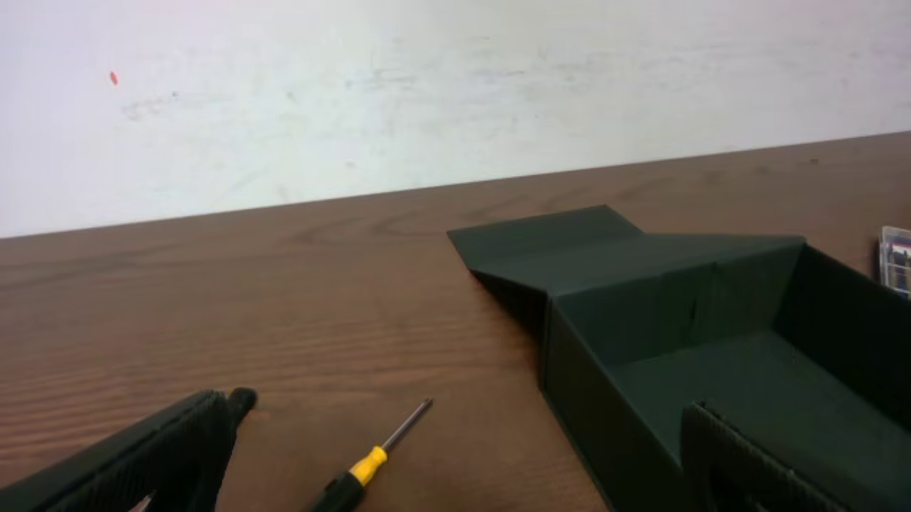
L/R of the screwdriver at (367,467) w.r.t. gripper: left
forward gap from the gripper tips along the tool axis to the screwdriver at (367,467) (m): 0.11
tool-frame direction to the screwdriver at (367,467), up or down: down
